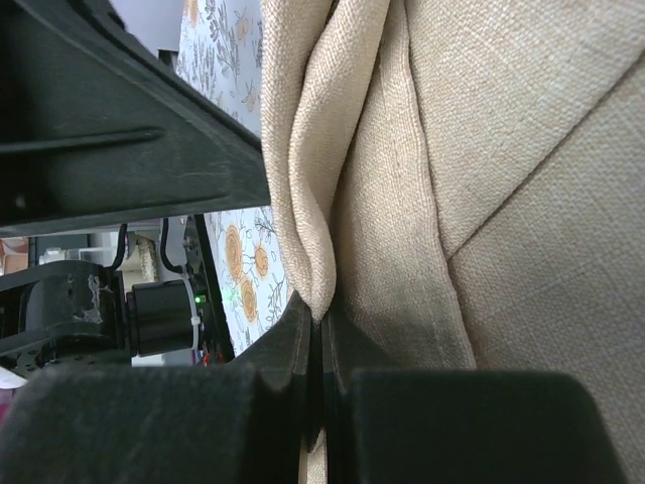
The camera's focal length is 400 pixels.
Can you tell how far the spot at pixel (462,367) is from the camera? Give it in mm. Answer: It's 99 mm away.
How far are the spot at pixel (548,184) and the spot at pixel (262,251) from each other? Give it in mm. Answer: Just about 170 mm.
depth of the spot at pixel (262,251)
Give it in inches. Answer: 9.0 in.
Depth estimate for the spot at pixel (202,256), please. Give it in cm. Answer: The spot at pixel (202,256) sits about 35.3 cm away.
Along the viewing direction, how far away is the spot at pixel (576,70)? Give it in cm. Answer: I'd estimate 7.3 cm.
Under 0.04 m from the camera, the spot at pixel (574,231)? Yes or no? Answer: No
